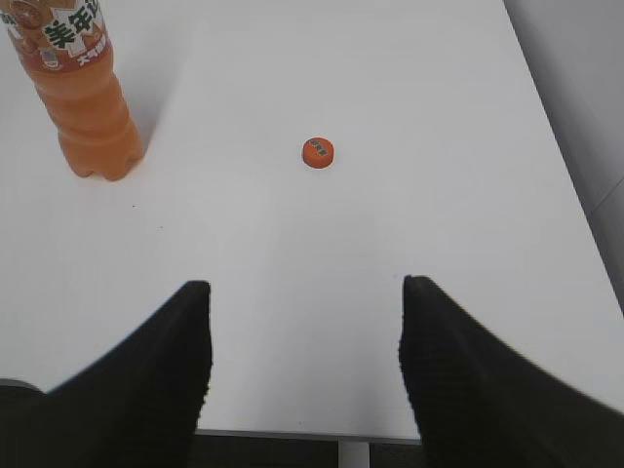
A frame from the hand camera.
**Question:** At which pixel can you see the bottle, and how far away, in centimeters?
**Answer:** 83,108, 33 cm

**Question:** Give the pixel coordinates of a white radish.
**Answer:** not in view

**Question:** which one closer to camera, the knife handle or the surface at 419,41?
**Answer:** no knife handle in view

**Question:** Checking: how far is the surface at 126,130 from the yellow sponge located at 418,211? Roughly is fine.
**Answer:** not in this picture

